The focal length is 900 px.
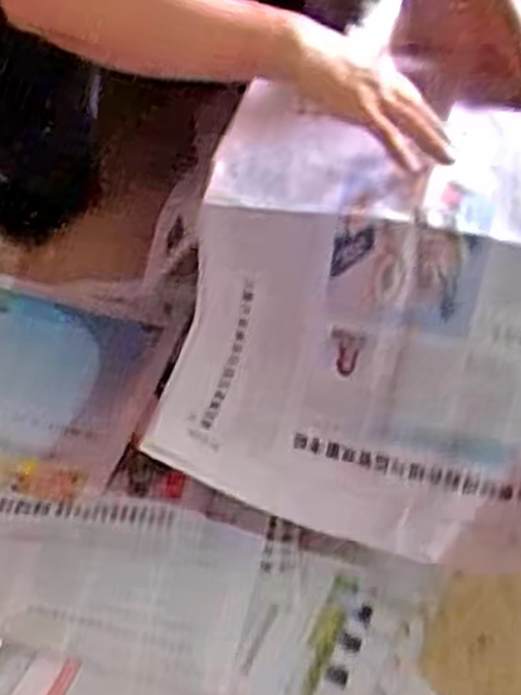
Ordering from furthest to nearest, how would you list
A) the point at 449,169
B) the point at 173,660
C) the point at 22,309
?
the point at 22,309 > the point at 449,169 > the point at 173,660

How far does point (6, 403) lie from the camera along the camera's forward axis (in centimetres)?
89.9

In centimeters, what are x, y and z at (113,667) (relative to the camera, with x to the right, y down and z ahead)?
(-11.8, 26.0, 70.5)

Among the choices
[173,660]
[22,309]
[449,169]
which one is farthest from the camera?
[22,309]

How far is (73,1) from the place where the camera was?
2.462 ft

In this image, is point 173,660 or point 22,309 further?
point 22,309

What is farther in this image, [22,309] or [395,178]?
[22,309]

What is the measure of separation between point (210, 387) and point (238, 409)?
0.121 ft

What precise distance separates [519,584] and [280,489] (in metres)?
0.213

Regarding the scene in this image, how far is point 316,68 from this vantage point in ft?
2.453

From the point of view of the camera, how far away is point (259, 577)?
769mm

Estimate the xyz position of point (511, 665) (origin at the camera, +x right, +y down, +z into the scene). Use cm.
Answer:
(20.7, 26.3, 73.6)

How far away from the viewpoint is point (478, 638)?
75.1 centimetres

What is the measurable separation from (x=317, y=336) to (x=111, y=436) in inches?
8.63

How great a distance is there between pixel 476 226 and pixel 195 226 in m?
0.255

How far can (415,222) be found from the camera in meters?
0.763

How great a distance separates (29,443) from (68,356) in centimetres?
12.1

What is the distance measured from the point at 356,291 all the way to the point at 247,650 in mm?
316

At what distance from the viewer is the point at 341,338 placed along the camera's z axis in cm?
79.8

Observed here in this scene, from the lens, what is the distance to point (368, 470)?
77.0 cm

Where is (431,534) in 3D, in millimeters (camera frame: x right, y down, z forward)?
(141, 155, 745)

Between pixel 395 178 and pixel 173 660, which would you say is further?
pixel 395 178

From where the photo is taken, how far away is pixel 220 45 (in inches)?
29.74
